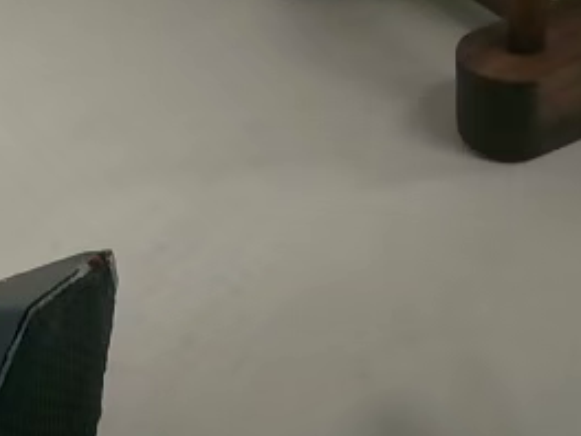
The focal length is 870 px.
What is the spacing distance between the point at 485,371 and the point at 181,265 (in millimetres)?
61

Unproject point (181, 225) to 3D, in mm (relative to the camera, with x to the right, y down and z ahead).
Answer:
(-22, 2, 176)

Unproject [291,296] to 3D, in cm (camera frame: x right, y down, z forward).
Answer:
(0.0, 1.4, 15.7)

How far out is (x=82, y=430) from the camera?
89 millimetres

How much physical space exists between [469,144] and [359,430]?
0.242 feet

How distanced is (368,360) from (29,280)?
0.225ft

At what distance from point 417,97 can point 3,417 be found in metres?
0.15

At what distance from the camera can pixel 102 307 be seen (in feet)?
0.33

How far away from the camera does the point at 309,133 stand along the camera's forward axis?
0.639 feet

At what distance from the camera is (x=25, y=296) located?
84mm

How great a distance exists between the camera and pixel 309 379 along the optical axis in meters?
0.14

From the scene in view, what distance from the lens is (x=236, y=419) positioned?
13.7cm

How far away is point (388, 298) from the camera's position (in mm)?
154

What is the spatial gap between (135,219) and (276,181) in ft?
0.10

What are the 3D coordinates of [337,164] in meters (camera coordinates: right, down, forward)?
(0.010, -0.012, 0.186)

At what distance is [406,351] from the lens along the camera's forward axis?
14.4cm

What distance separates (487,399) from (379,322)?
0.02 metres

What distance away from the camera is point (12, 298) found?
0.08m
